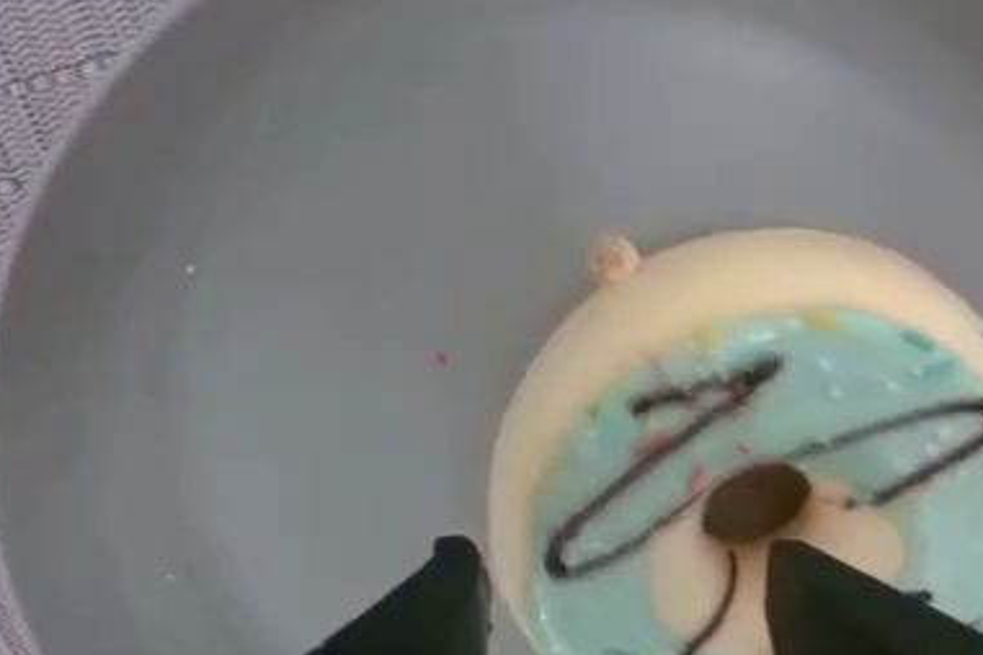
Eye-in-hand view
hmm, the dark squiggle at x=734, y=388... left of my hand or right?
right
